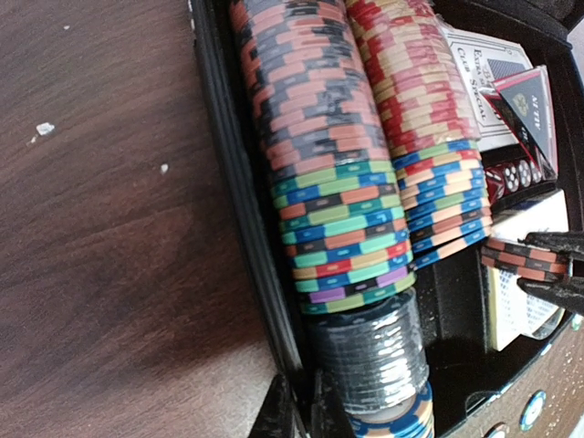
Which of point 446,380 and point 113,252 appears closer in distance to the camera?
point 113,252

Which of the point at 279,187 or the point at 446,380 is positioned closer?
the point at 279,187

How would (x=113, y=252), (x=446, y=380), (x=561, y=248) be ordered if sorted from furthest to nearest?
(x=446, y=380) > (x=113, y=252) > (x=561, y=248)

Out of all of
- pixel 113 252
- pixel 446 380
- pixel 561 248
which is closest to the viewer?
pixel 561 248

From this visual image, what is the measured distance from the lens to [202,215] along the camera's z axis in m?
0.108

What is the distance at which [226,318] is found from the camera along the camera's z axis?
0.362ft

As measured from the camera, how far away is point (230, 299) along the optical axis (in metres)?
0.111

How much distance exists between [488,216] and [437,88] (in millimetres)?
48

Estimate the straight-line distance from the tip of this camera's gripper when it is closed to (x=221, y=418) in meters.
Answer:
0.046

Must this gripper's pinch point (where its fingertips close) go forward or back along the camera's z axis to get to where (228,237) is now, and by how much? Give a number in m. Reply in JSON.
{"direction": "forward", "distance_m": 0.018}

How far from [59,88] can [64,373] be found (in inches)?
4.47

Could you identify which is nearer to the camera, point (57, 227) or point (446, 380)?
point (57, 227)

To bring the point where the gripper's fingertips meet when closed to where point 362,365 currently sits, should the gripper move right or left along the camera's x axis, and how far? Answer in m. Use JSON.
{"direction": "right", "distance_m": 0.017}

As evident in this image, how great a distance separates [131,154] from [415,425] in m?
0.140

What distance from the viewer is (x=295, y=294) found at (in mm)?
90

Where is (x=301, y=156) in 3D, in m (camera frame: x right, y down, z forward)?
(0.000, -0.018, 0.077)

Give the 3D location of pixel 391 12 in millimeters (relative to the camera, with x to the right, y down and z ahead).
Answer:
(32, -74, 84)

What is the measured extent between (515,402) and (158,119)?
297 millimetres

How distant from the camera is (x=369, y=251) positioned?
79mm

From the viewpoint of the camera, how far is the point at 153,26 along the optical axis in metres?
0.099

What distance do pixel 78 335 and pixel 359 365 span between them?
0.102 m

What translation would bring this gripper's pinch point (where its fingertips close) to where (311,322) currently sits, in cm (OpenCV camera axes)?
(0.2, -2.5, -0.5)

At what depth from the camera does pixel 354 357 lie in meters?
0.083

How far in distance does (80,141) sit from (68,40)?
0.161ft

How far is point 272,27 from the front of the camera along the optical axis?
0.242ft

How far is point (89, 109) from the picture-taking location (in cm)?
9.3

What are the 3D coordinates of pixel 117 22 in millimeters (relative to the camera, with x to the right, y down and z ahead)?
(-77, -87, 94)
